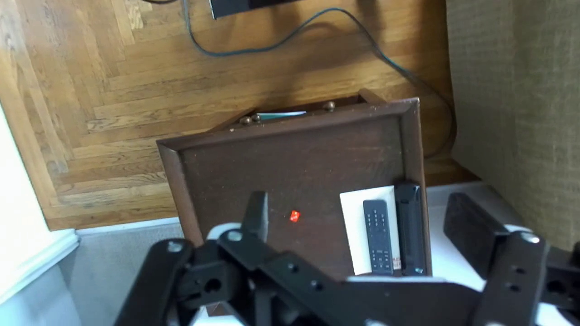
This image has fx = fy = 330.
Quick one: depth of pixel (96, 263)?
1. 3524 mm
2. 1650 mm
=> 2
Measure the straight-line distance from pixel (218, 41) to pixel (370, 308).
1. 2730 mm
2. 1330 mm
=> 2
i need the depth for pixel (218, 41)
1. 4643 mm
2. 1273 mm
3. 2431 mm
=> 2
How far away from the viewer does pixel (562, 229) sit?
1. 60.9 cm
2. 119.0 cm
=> 1
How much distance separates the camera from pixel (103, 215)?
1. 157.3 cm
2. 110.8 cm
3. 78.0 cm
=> 1
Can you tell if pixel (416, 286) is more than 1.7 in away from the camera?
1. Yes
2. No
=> 1
